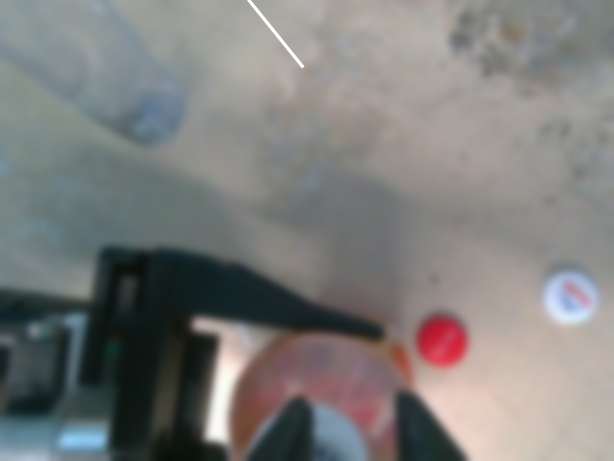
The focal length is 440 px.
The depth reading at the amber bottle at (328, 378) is 5.6 in.
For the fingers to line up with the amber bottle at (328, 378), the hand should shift 0.3 in left.
